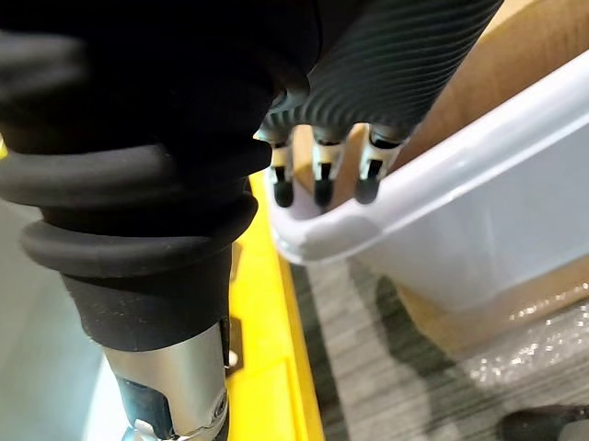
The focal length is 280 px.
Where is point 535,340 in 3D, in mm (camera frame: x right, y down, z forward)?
(405, 175, 447)

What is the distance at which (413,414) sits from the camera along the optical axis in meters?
0.495

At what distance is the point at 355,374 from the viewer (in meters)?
0.578

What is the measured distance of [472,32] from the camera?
0.216ft

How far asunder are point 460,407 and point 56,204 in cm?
60.9

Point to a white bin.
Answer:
(442, 212)

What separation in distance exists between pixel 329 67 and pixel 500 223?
0.244 meters

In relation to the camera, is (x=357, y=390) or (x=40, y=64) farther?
(x=357, y=390)

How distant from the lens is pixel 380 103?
0.090m

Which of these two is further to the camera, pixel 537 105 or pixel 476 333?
pixel 476 333

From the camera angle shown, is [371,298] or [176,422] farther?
[371,298]

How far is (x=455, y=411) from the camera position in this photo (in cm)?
46.6

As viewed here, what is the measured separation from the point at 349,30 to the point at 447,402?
0.596m

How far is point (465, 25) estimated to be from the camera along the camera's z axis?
6.3cm

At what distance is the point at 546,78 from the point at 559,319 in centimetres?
48.2

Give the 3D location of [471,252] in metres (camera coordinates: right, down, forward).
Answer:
(0.183, 0.019, 0.274)

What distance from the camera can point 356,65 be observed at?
75 millimetres

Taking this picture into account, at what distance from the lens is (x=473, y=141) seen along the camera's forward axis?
5.96 inches
